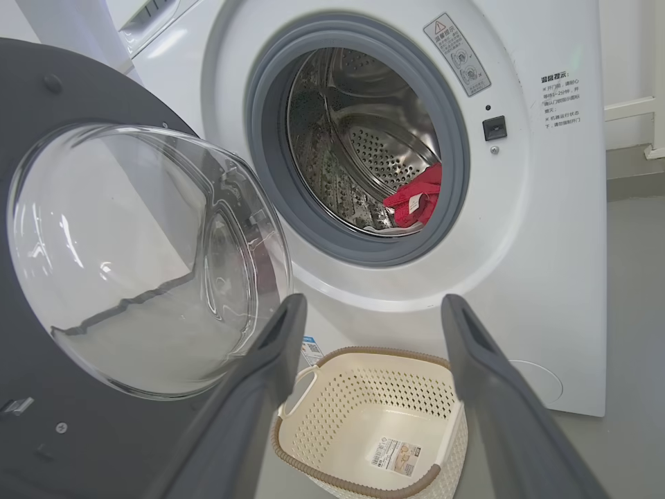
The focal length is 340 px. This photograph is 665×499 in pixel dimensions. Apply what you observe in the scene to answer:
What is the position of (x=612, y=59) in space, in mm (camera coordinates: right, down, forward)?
(692, -474, 755)

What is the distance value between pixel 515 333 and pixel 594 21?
1.124ft

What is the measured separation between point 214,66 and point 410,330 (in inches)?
18.39

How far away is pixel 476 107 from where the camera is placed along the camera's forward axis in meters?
0.319

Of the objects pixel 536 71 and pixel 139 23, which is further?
pixel 139 23

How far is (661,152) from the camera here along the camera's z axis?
2.530ft

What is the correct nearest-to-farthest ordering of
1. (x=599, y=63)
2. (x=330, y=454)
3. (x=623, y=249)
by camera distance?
(x=599, y=63), (x=330, y=454), (x=623, y=249)

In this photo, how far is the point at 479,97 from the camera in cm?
31.2

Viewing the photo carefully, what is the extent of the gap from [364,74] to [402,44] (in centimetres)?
33.9

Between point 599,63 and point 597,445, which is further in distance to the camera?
point 597,445

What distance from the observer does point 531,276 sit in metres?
0.364

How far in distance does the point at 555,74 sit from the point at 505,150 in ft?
0.267

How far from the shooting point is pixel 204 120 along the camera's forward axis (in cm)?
49.7

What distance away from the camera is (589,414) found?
0.431 m

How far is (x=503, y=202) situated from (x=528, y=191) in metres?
0.034

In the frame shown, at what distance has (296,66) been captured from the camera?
0.434 meters

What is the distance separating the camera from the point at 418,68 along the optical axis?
325 millimetres

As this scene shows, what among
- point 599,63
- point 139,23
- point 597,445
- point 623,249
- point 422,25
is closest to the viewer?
point 599,63

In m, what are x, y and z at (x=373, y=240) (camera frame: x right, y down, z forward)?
(0.065, -0.014, 0.535)

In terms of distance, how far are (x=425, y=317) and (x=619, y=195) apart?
73.5 cm

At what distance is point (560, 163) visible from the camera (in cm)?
28.9

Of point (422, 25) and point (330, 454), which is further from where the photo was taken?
point (330, 454)

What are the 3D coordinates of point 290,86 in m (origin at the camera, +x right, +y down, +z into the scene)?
(-0.057, -0.224, 0.470)
